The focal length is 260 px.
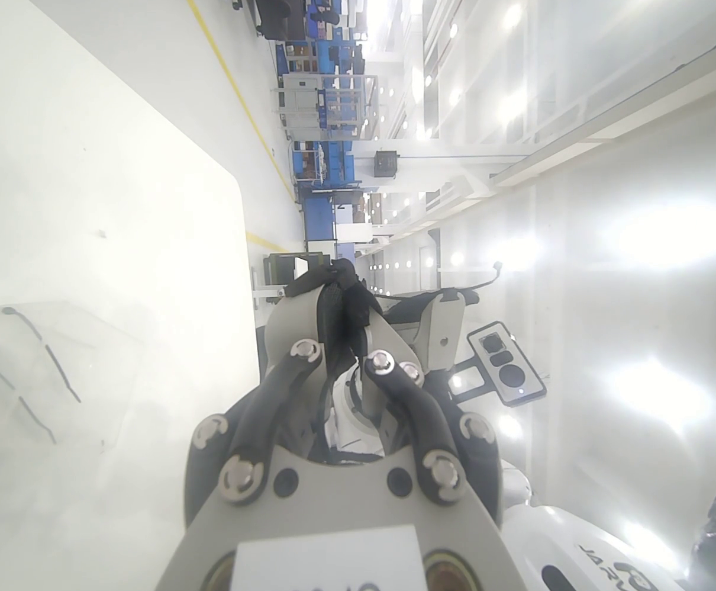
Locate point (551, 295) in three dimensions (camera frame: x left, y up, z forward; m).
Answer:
(-3.008, 0.006, 4.220)

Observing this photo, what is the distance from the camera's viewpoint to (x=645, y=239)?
324.0 cm

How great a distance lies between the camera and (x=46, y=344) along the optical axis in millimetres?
207

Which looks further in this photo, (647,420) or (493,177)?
(493,177)

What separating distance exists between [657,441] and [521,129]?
15.211 feet

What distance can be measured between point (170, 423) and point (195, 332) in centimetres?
14.2

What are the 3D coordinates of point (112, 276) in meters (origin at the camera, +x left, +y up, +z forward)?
(0.265, 0.021, 0.277)

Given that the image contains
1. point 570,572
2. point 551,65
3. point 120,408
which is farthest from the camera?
point 551,65

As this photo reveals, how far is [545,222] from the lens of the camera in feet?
14.145

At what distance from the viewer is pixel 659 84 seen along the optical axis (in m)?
2.800

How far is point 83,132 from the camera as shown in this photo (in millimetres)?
252

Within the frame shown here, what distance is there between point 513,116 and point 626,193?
7.160 ft

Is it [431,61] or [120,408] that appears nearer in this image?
[120,408]

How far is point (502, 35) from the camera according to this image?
439.9 cm

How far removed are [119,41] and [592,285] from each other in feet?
16.868

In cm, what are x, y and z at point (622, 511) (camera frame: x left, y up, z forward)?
(-330.5, -270.1, 343.0)

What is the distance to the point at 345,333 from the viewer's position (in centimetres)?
12.6

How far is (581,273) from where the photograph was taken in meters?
3.859

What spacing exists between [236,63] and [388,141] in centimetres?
341.5

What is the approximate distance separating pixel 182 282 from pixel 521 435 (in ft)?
18.939

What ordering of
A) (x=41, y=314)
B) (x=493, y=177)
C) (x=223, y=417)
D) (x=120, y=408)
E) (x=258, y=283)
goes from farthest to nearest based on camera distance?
(x=493, y=177) → (x=258, y=283) → (x=120, y=408) → (x=41, y=314) → (x=223, y=417)

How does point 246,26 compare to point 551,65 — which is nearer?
point 246,26

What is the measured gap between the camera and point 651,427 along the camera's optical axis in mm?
3189
